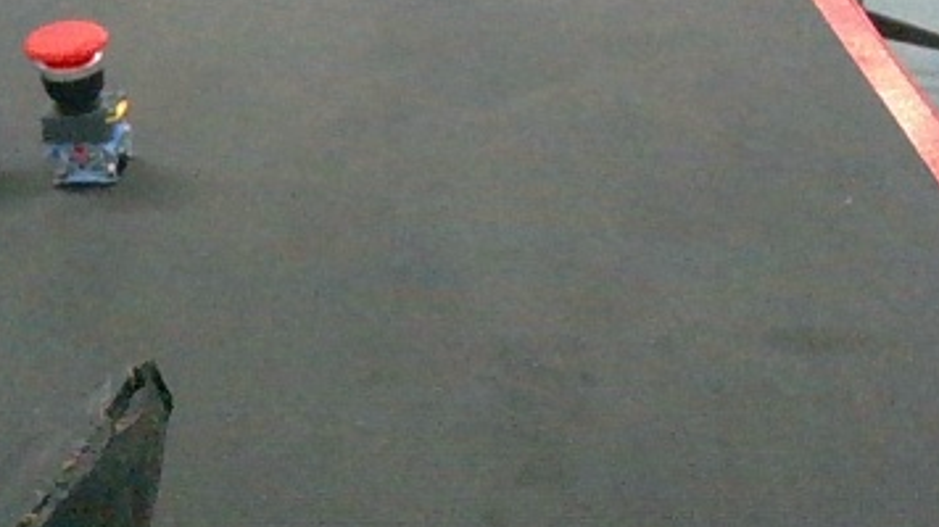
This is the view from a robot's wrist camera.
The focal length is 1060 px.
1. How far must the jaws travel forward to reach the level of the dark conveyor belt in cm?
About 26.8 centimeters, forward only.
